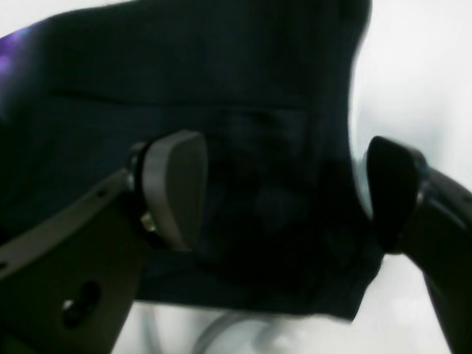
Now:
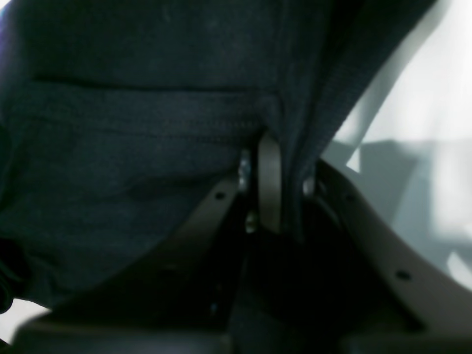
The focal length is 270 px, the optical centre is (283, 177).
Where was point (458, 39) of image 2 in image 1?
[375, 90]
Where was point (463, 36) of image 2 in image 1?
[378, 88]
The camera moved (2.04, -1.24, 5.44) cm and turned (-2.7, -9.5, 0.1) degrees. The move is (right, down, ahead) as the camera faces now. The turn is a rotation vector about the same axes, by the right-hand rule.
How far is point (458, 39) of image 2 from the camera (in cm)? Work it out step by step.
Same point in image 1: (375, 90)
Lens distortion: small
Without the rotation = (375, 90) rotated by (2.7, 9.5, -0.1) degrees = (430, 68)
Shift in y = 68 − 39 = 29 px
Pixels from centre = 68 − 177 = -109 px
Depth = (focal length × move down − pixels from centre × move ahead) / shift = (270 × (-1.24) − (-109) × 5.44) / 29 = (-334.8 − (-592.96)) / 29 = 258.16 / 29 = 8.9 cm
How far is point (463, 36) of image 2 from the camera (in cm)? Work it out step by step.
Same point in image 1: (378, 88)
Lens distortion: small
Without the rotation = (378, 88) rotated by (2.7, 9.5, -0.1) degrees = (434, 66)
Shift in y = 66 − 36 = 30 px
Pixels from centre = 66 − 177 = -111 px
Depth = (focal length × move down − pixels from centre × move ahead) / shift = (270 × (-1.24) − (-111) × 5.44) / 30 = (-334.8 − (-603.84)) / 30 = 269.04 / 30 = 9.0 cm
